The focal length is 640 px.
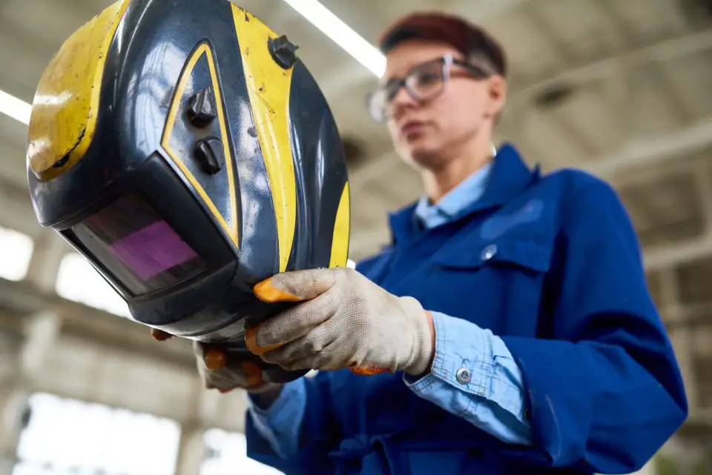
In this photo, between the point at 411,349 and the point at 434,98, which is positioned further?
the point at 434,98

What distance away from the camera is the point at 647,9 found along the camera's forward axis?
3723 millimetres

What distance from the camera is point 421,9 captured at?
3.60 m

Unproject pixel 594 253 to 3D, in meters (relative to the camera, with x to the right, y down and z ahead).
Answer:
(0.28, 0.02, 0.76)

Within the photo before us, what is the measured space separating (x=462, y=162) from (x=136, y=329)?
18.7ft

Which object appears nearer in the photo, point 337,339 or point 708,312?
point 337,339

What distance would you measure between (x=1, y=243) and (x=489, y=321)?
19.1 feet

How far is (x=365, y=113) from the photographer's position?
14.8ft

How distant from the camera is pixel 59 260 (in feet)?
18.5

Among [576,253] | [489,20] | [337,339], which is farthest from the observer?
[489,20]

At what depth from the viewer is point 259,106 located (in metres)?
0.58

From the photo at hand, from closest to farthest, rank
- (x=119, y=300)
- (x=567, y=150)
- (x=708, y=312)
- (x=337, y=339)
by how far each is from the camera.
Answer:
(x=337, y=339)
(x=567, y=150)
(x=119, y=300)
(x=708, y=312)

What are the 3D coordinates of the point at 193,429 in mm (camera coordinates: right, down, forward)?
(-1709, 2026, 6730)

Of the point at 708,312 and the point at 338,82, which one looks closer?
the point at 338,82

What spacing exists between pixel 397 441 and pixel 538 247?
0.97 ft

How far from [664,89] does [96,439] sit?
5.66 m

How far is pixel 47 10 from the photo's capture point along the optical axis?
148 inches

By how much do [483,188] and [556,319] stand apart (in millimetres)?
307

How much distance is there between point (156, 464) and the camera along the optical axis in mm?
6379

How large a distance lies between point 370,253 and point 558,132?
81.3 inches

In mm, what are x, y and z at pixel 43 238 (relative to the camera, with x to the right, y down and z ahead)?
(-2823, 7, 5762)

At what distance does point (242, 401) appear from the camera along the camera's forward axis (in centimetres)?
705

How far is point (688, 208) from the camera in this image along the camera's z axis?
6.48 metres
